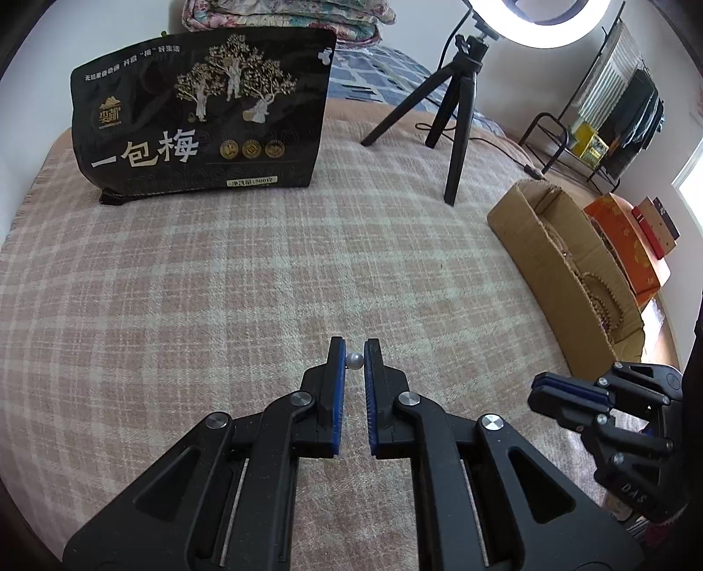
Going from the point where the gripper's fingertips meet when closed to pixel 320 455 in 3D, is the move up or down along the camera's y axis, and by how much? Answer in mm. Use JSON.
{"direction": "down", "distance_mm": 17}

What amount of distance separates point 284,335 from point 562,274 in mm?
252

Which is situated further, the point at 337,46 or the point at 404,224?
the point at 337,46

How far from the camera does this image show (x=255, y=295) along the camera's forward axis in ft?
0.587

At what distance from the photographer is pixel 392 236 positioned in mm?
240

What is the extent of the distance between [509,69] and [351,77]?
5.097 ft

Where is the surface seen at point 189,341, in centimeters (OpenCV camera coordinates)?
(-10.6, 4.2, 15.0)

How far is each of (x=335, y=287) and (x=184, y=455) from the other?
156 mm

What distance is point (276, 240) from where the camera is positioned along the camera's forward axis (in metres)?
0.208

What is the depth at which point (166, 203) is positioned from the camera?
0.200 metres

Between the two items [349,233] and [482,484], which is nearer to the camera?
[482,484]

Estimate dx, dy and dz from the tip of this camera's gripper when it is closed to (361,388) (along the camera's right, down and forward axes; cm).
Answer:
(0.6, 3.7, 3.3)

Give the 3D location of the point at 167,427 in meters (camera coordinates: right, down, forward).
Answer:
(-0.112, 0.091, 0.116)

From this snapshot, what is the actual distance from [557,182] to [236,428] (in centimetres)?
215.2

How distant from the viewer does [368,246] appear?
8.90 inches

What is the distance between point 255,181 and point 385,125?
0.612ft

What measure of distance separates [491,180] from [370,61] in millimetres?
683

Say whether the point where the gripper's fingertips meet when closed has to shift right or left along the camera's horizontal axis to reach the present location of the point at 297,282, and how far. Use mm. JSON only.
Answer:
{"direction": "left", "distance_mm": 39}

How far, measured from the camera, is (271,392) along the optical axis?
0.486 feet

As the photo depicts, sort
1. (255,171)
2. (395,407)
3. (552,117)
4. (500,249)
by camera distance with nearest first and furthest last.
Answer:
(395,407)
(255,171)
(500,249)
(552,117)

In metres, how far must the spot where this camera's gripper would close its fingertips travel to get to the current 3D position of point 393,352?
0.061

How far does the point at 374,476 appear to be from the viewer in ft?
0.438

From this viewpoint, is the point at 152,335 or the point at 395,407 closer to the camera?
the point at 395,407

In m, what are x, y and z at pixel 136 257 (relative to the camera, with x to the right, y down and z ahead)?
(-0.172, -0.016, 0.166)

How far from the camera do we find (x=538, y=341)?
21.7 centimetres

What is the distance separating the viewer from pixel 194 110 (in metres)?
0.159

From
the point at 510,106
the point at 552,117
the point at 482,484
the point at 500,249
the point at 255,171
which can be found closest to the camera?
the point at 482,484
